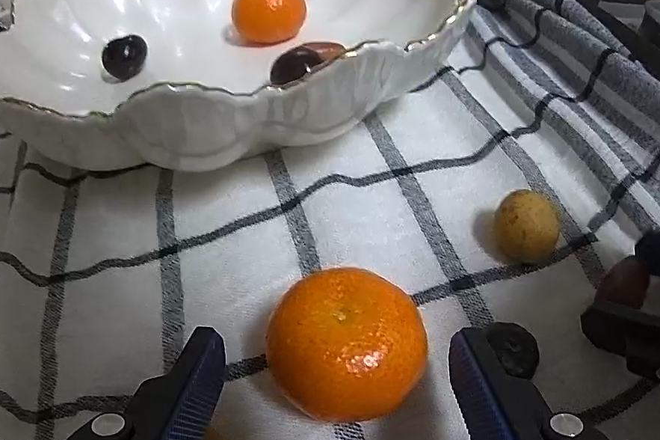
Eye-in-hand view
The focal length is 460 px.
Prompt: Toward the white scalloped bowl at pixel (202, 105), how far does the tangerine at pixel (347, 349) need to go in each camera direction: left/right, up/down, forward/back?
1. left by 4.3 centimeters; up by 6.6 centimeters; forward by 1.8 centimeters
2. right by 4.3 centimeters; up by 6.6 centimeters; forward by 1.8 centimeters
3. left by 4.3 centimeters; down by 6.6 centimeters; forward by 1.8 centimeters
4. right by 4.3 centimeters; down by 6.6 centimeters; forward by 1.8 centimeters
Response: 1. left by 4.3 centimeters; up by 6.6 centimeters; forward by 1.8 centimeters

Prompt: Is the tangerine narrow enough for gripper fingers that max out at 6 centimeters?
1. Yes
2. No
Response: 1. Yes

